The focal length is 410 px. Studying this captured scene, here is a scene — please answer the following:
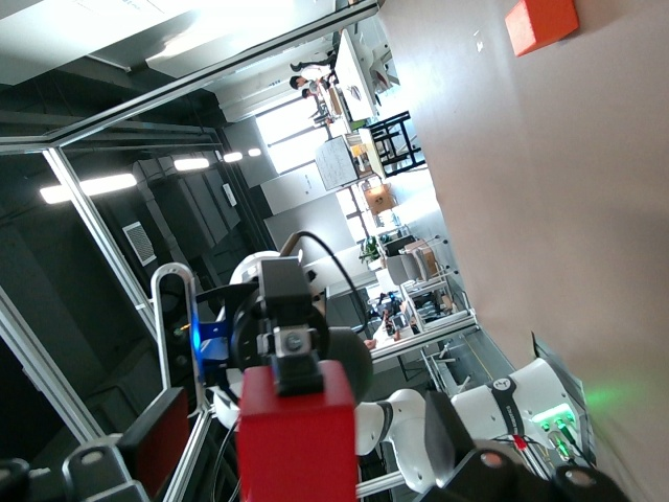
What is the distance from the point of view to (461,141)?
3.225ft

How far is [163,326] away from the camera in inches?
12.80

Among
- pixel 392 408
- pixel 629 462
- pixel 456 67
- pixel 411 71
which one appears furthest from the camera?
pixel 411 71

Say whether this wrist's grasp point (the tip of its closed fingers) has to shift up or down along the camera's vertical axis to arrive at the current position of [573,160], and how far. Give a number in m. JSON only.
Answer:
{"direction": "up", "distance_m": 0.183}

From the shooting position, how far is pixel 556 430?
0.869m

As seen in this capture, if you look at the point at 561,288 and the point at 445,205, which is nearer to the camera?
the point at 561,288

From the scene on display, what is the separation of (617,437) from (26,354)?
1401mm

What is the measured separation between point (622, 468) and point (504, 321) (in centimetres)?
48.7

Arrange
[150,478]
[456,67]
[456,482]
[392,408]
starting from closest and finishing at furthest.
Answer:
1. [456,482]
2. [150,478]
3. [456,67]
4. [392,408]

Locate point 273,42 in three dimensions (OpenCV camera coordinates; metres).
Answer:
(-0.201, -0.663, 1.268)

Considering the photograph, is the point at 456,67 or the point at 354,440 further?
the point at 456,67

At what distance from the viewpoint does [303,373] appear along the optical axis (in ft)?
0.594

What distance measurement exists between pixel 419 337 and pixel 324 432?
1548 mm

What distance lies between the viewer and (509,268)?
0.967m

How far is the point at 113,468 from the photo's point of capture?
103 millimetres

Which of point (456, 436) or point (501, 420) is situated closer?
point (456, 436)

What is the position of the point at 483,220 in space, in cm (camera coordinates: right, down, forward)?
(37.7, -8.4, 104.1)

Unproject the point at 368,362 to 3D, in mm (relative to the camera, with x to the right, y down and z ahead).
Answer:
(26, 92, 339)

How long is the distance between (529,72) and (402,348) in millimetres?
1245

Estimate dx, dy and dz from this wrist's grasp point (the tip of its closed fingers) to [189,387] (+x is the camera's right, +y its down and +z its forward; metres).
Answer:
(-0.110, 0.051, 0.166)

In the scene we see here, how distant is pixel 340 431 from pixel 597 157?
48.5 cm

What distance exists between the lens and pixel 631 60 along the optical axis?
38.3 cm

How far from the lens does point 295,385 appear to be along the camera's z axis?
0.174 meters

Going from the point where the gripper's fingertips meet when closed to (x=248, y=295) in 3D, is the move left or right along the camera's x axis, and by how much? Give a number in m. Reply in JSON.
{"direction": "left", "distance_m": 0.056}

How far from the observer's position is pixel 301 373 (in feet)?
0.592

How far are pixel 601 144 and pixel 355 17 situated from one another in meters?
1.019

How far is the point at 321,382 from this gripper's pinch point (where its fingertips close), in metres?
0.014
